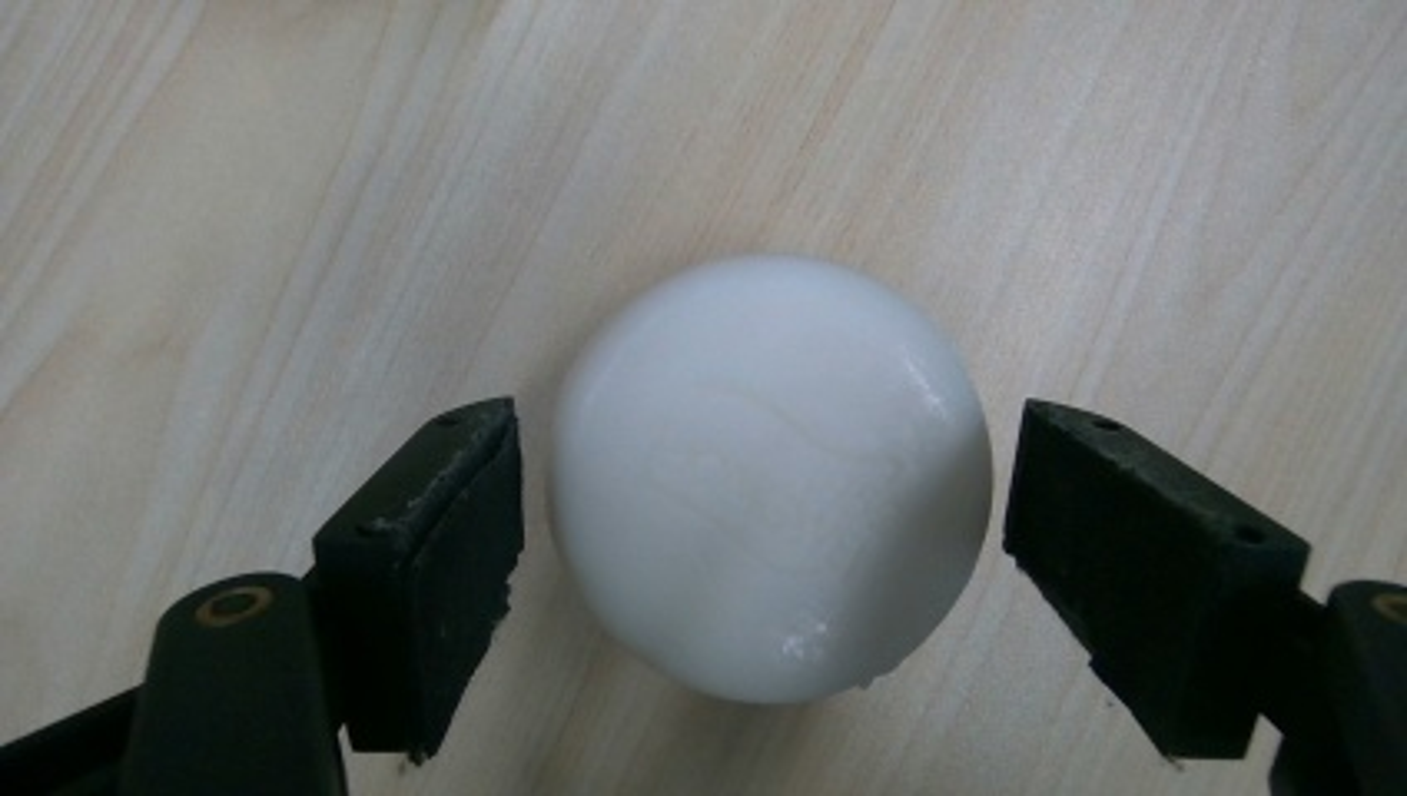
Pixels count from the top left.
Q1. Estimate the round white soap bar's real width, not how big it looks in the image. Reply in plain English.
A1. A gripper closing on the round white soap bar needs an opening of about 5.2 cm.

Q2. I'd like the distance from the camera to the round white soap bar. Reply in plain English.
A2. The camera sees the round white soap bar at a depth of 8.2 cm.

